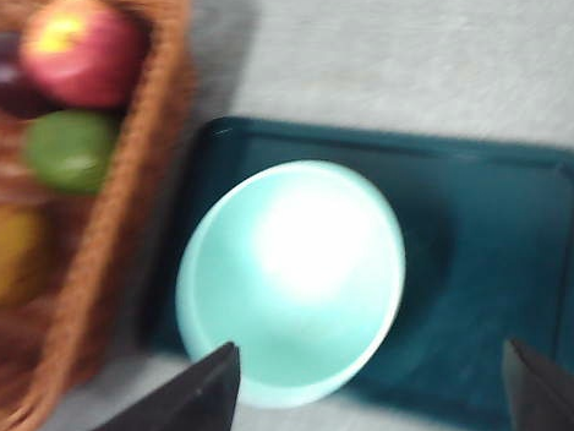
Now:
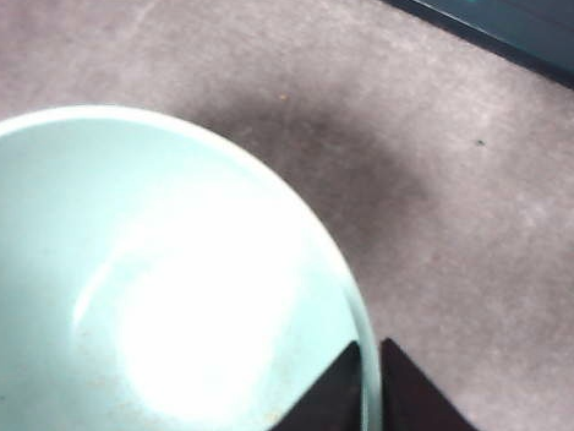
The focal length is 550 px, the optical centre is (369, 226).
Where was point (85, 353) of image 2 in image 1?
out of view
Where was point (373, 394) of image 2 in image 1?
moved
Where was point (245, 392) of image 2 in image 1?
out of view
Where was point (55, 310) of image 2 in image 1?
out of view
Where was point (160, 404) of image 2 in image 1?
out of view
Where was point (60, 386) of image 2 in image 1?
out of view
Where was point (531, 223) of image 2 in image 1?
out of view
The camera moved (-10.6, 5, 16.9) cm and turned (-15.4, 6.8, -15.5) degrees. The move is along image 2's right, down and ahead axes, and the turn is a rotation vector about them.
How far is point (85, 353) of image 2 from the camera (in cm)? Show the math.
In image 1: out of view, so can't triangulate
Estimated depth ≈ 15.3 cm
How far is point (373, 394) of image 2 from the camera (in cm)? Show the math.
In image 1: it moved, so can't triangulate
Estimated depth ≈ 10.1 cm
